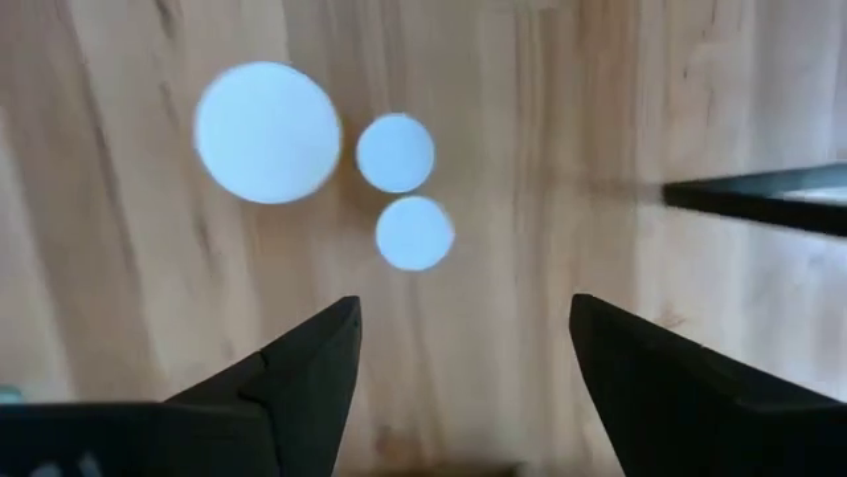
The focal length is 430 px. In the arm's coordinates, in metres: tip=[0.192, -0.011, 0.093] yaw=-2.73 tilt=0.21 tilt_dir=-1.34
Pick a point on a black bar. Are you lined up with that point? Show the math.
Black bar: pixel (755, 199)
Where the gripper would land: (446, 243)
Gap right in the picture ≈ 0.101 m
Gap up in the picture ≈ 0.027 m
Picture right, in the arm's axes = (cos(yaw), sin(yaw)) = (cos(-2.73), sin(-2.73)) = (-0.916, -0.400)
Picture up, in the arm's axes = (-sin(yaw), cos(yaw)) = (0.400, -0.916)
Move = gap right * picture right + gap up * picture up = 0.101 * (-0.916, -0.400) + 0.027 * (0.400, -0.916) = (-0.082, -0.065) m
Goal = tip + move = (0.192, -0.011) + (-0.082, -0.065) = (0.110, -0.076) m
Distance to move = sqrt((-0.082)^2 + (-0.065)^2) = 0.105 m
Lined up (within 0.02 m)? 0.105 >= 0.02, so no
